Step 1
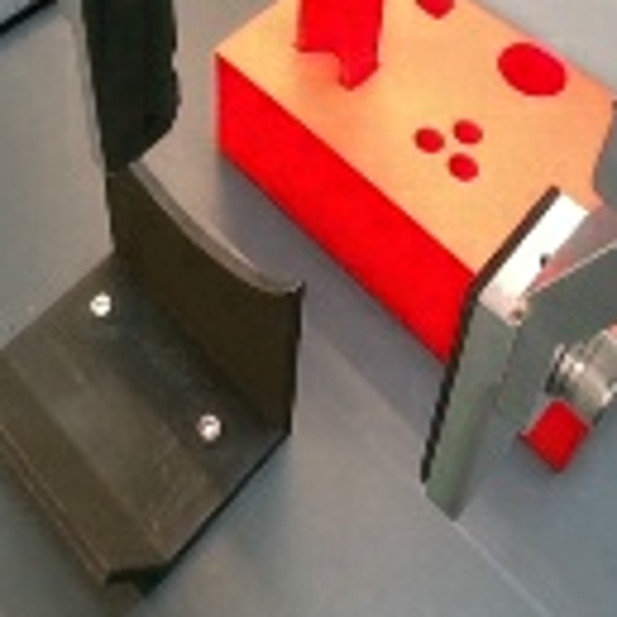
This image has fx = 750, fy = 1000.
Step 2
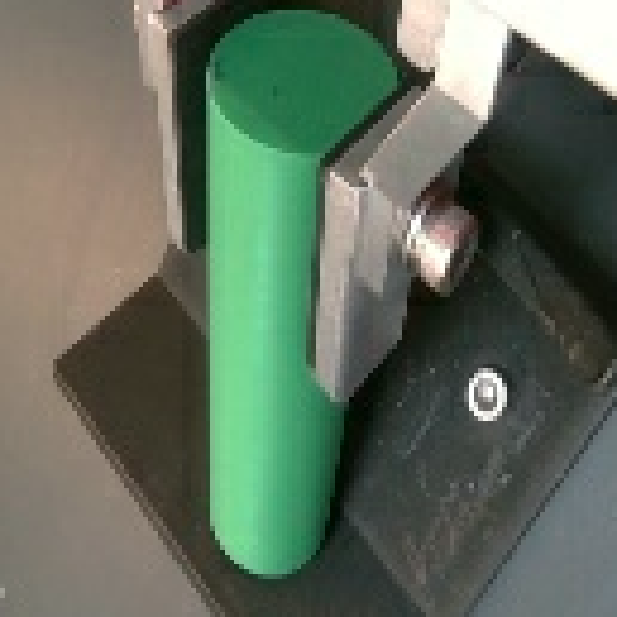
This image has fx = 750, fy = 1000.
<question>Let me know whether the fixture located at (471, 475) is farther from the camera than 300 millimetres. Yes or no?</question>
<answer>no</answer>
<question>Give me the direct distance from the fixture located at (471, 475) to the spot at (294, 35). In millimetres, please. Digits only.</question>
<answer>96</answer>
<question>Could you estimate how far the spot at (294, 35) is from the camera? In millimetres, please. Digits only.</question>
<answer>134</answer>
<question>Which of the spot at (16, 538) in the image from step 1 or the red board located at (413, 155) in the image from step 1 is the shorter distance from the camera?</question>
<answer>spot at (16, 538) in the image from step 1</answer>
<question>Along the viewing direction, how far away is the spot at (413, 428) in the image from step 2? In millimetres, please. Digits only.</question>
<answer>194</answer>
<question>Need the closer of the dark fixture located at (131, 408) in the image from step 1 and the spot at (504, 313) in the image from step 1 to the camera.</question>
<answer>spot at (504, 313) in the image from step 1</answer>
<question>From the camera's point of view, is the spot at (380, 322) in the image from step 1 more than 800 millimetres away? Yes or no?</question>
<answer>no</answer>
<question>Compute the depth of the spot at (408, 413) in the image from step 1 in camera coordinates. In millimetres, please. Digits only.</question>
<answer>352</answer>
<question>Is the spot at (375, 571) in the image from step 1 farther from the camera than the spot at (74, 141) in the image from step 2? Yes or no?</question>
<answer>yes</answer>
